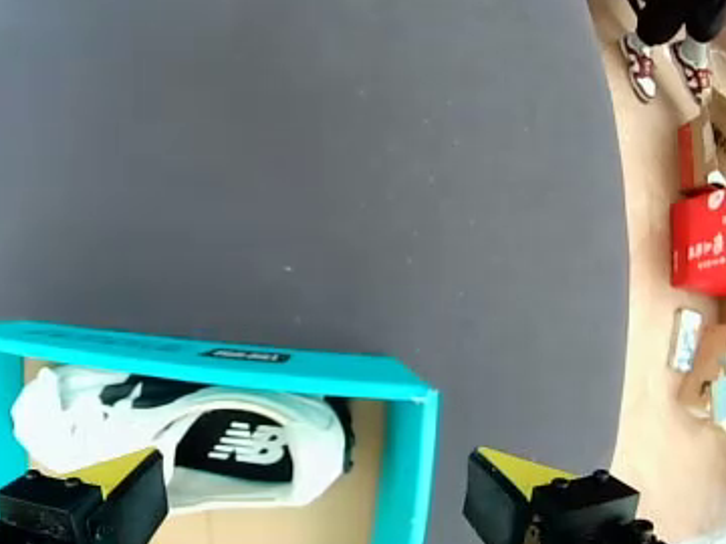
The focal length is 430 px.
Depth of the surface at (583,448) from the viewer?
~13.7 inches
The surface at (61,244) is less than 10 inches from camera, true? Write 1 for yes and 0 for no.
0
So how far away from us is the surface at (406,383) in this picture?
~8.2 inches
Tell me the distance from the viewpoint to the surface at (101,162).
~13.6 inches
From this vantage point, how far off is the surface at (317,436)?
~9.7 inches
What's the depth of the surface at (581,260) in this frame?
~14.3 inches
